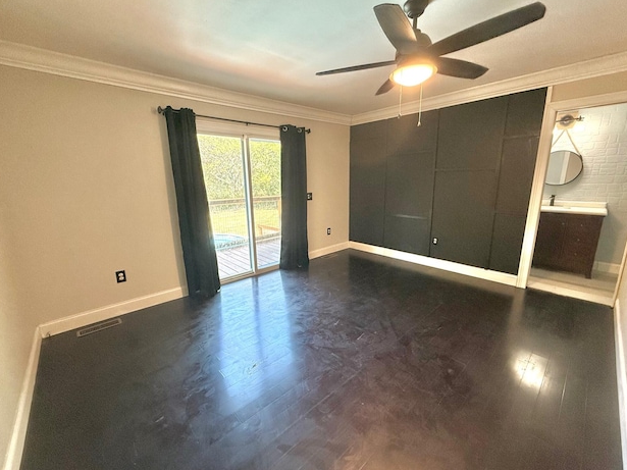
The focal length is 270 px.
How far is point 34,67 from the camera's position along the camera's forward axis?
6.95ft

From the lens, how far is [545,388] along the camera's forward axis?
1781 mm

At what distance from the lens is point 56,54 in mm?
2144

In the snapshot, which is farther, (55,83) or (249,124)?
(249,124)

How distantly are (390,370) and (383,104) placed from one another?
140 inches

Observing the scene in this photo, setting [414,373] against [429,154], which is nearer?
[414,373]

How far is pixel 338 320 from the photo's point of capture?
2.65 metres

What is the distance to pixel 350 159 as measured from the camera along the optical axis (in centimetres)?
490

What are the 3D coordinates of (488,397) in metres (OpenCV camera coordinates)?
(1.13, 1.04, 1.73)

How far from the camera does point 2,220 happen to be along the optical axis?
2051 mm

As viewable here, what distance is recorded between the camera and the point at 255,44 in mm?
2050

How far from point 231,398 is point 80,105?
2.76 metres

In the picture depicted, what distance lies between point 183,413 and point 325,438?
88 cm

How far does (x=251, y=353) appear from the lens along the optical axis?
85.9 inches

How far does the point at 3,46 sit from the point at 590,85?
5.05 m

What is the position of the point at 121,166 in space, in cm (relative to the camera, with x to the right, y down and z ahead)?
(-190, -68, 262)

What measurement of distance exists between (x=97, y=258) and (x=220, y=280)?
1.35 metres

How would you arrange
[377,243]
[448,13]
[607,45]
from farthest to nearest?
[377,243] → [607,45] → [448,13]

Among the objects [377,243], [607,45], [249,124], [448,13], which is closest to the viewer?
[448,13]

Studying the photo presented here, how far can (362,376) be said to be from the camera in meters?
1.92

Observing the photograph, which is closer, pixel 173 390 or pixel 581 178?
pixel 173 390

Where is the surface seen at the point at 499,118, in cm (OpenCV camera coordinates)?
(222, -140, 320)

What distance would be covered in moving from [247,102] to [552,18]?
2904 millimetres
